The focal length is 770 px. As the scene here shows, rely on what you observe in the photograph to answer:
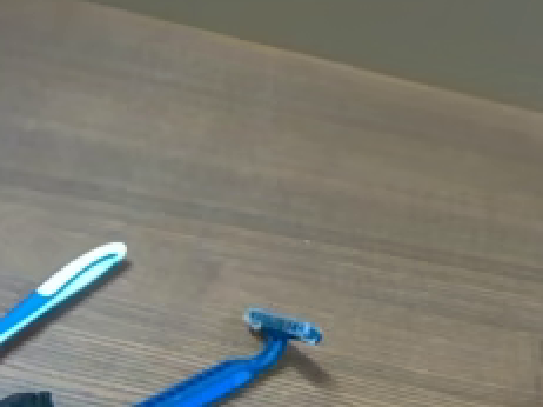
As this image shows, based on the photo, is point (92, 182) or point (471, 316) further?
point (92, 182)

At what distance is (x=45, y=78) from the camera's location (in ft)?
1.742

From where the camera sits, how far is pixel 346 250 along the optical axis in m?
0.417

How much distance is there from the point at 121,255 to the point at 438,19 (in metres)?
0.329

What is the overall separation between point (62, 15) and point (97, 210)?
0.258m

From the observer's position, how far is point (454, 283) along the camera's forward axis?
0.404m

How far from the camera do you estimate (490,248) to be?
17.13 inches

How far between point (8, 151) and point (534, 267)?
0.989 ft

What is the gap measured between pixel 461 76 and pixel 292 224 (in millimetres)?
253

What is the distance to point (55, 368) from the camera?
330 millimetres

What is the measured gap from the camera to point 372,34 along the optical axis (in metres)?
0.605

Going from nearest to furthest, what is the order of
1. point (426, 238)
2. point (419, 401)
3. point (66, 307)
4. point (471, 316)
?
1. point (419, 401)
2. point (66, 307)
3. point (471, 316)
4. point (426, 238)

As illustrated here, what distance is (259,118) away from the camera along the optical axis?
0.525 metres

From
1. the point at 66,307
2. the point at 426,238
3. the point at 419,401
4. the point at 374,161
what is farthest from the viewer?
the point at 374,161

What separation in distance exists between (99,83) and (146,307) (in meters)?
0.219

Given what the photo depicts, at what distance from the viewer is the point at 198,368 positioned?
338mm

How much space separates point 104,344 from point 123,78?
251 millimetres

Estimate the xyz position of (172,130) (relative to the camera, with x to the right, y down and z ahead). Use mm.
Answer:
(-59, -46, 498)

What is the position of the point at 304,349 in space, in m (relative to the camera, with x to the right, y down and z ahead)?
(0.016, 0.066, 0.353)

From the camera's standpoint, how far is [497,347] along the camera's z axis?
0.367 meters

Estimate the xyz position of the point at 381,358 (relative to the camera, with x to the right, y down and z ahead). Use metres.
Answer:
(0.051, 0.071, 0.352)

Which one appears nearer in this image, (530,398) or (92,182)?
(530,398)
